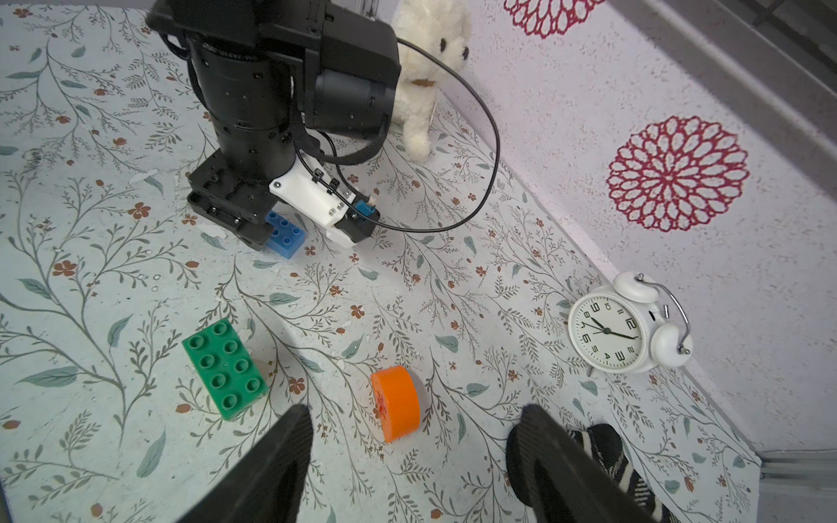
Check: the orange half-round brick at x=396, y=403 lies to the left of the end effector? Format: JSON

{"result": true}

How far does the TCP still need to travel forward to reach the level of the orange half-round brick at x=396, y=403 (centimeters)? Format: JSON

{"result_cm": 13.2}

